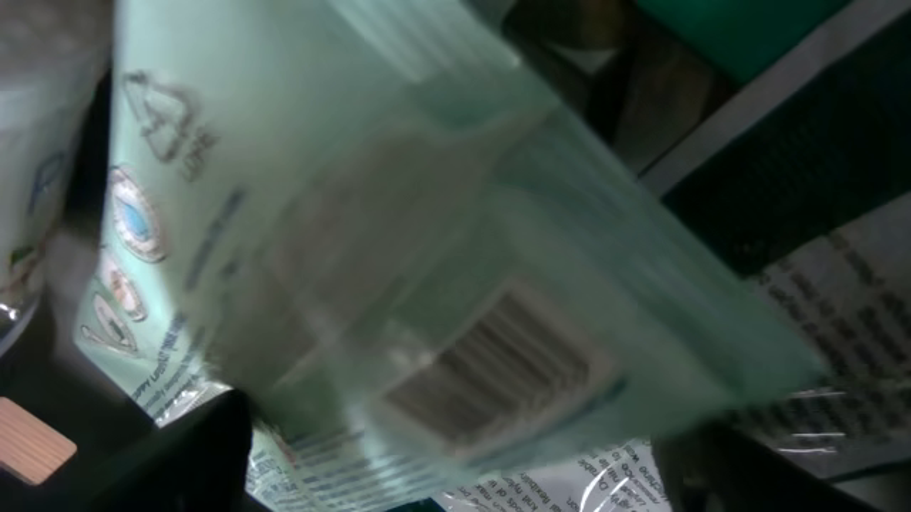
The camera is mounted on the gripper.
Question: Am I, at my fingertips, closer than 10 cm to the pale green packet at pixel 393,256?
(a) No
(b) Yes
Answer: (b) Yes

